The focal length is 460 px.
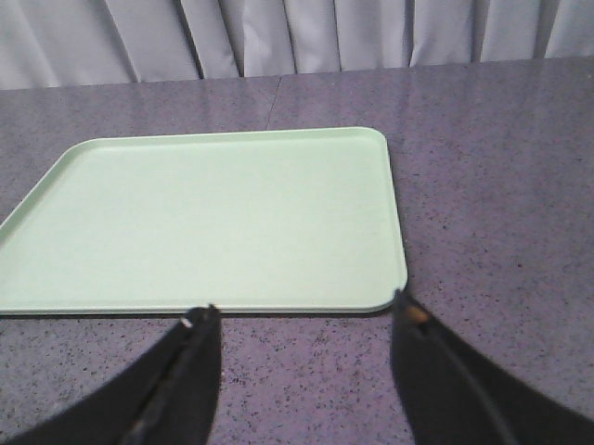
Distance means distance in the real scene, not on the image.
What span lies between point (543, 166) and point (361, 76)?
0.307 meters

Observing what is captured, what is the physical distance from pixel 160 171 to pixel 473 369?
47.3 cm

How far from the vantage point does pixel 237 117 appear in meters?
0.613

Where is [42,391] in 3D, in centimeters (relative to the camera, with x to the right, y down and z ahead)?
(-17.1, 12.3, 31.4)

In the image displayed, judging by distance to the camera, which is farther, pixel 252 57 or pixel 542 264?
pixel 252 57

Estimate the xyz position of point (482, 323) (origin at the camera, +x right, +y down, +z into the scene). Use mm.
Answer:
(131, 78, 320)

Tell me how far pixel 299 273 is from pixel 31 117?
533 mm

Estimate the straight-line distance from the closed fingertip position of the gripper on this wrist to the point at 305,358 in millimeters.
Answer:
208

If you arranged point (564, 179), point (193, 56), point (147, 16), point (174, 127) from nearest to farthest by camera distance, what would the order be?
point (564, 179), point (174, 127), point (147, 16), point (193, 56)

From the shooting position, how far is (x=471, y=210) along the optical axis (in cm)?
41.4

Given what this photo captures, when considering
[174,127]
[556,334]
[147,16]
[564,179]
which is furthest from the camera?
[147,16]

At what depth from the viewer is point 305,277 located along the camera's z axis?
366mm

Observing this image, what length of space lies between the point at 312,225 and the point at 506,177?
199 mm

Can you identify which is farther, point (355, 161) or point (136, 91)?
point (136, 91)

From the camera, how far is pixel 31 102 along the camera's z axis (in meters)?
0.726

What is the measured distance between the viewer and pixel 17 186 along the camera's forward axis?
52.6 centimetres

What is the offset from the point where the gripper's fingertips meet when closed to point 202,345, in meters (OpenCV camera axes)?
(-0.023, -0.003, -0.017)

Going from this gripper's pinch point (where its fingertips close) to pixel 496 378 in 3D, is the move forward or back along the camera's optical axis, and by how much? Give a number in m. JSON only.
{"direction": "back", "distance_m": 0.040}

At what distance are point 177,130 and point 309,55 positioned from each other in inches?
9.49

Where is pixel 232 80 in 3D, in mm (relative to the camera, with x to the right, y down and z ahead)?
(-96, -206, 715)

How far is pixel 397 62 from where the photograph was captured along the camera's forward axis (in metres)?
0.679

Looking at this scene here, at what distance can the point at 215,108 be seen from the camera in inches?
25.24

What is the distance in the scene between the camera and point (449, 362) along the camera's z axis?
0.270 feet

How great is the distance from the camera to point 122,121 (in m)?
0.636

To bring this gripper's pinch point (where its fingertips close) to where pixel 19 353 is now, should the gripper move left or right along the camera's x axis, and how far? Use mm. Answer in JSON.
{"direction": "left", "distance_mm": 206}

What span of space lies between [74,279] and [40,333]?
0.170 feet

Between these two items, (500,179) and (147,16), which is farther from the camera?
(147,16)
